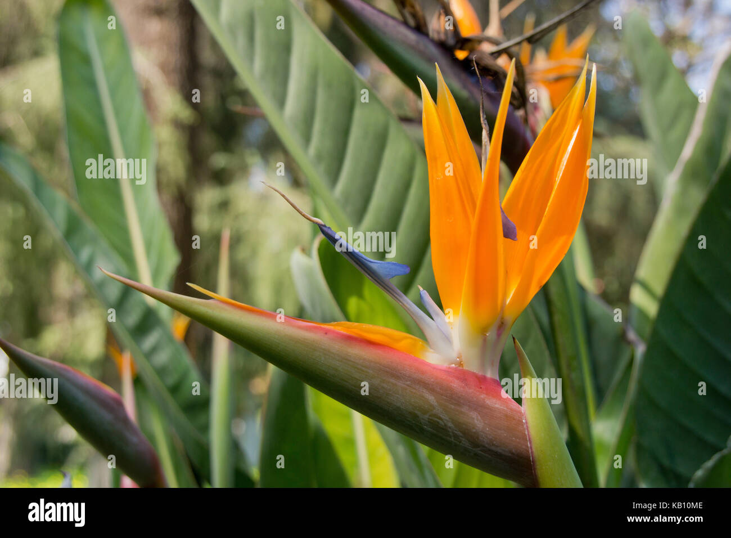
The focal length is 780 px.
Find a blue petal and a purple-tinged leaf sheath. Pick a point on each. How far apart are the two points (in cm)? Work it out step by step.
Blue petal: pixel (362, 259), depth: about 29.8 cm
Purple-tinged leaf sheath: pixel (379, 384), depth: about 27.6 cm
Difference in the image plane: about 4.5 cm
Depth difference = 29.8 - 27.6 = 2.2 cm
Straight-line distance = sqrt(difference in the image plane^2 + depth difference^2) = sqrt(4.5^2 + 2.2^2) = 5.0 cm
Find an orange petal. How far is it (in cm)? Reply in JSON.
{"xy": [488, 235], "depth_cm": 29.7}
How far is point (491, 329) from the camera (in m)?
0.308
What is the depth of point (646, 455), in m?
0.442
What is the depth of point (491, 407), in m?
0.282
